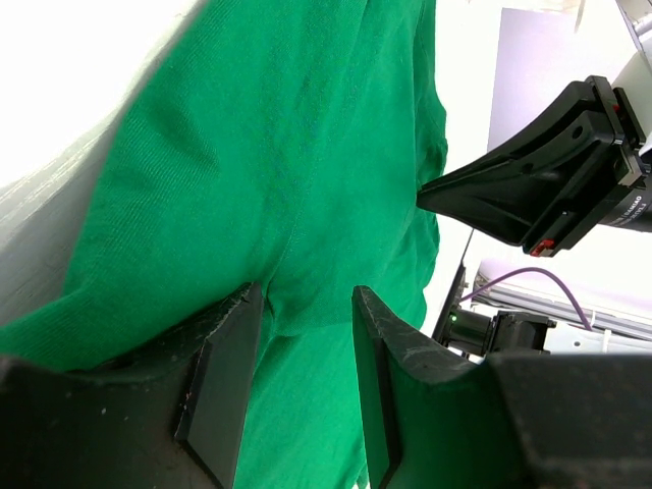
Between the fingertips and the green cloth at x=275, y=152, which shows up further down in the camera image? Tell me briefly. In the camera image, the fingertips appear further down.
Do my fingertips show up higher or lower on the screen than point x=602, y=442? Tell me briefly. In the frame, the fingertips appear higher than point x=602, y=442.
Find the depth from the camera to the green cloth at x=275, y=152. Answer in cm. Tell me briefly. Estimated at 13.7 cm.
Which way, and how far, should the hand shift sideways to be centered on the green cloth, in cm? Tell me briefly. Estimate: 0.9 cm to the left.
